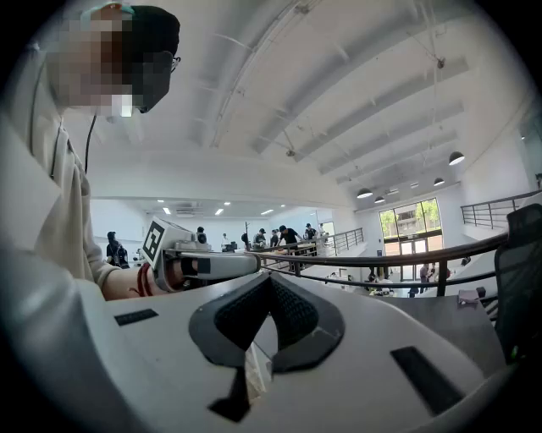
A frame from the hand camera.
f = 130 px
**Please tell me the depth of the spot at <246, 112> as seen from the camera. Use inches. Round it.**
101

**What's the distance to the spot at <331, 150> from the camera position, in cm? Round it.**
430

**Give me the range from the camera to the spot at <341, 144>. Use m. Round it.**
3.97

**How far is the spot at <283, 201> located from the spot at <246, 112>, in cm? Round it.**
279

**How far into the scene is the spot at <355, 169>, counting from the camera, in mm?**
5393

